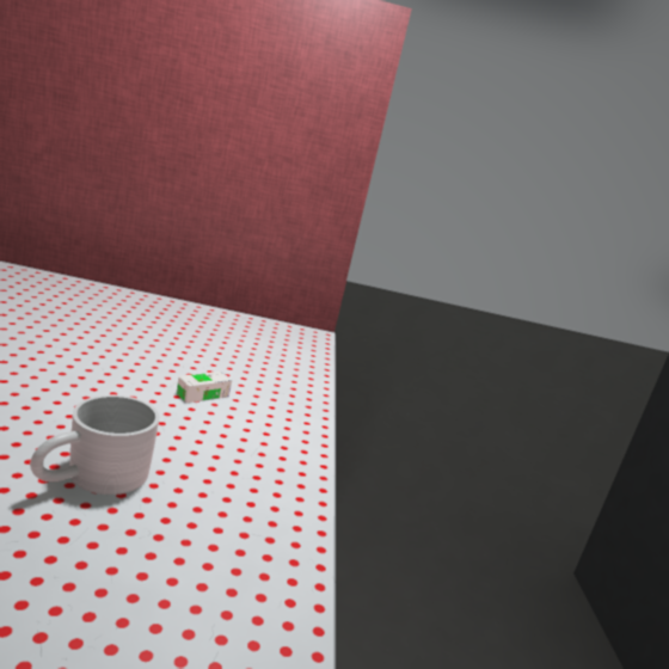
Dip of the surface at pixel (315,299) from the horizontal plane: 90°
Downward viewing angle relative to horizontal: 19°
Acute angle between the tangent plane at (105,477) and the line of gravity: 3°
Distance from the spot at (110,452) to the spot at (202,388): 8.6 inches
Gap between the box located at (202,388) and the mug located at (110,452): 5.2 inches
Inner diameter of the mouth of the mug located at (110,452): 2.7 inches
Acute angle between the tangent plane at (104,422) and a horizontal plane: 88°
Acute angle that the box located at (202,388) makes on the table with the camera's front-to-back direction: 45°
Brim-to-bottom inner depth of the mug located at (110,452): 2.3 inches
